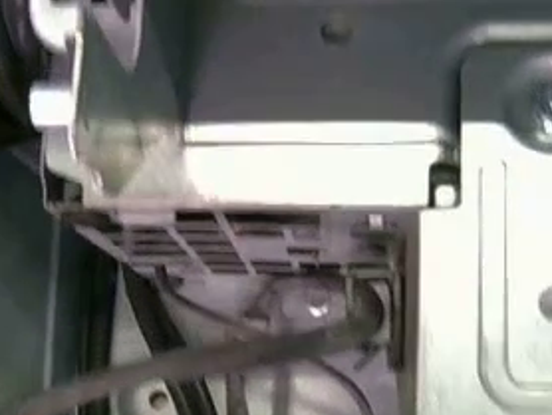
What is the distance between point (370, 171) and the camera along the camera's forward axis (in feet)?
0.472

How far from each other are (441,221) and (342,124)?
2.5 cm

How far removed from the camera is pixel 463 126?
14.4cm

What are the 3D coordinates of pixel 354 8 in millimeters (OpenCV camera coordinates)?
(14, -36, 151)

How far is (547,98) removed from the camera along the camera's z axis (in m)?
0.145

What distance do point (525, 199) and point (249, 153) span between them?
0.049 metres

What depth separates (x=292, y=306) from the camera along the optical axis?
22.3 centimetres

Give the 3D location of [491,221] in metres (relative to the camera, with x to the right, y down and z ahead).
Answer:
(0.037, 0.003, 0.141)

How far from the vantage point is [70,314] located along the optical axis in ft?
0.759

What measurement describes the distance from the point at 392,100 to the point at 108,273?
0.397 feet

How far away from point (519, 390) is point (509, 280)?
1.9 cm

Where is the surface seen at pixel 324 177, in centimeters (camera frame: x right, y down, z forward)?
(0.9, -0.5, 14.4)

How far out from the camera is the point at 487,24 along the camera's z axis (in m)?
0.149

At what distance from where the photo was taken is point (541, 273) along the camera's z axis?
13.9 centimetres

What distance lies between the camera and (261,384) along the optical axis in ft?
0.745

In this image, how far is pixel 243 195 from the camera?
143mm

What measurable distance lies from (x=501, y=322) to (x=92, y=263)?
0.452 ft

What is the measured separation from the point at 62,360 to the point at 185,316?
0.127 feet
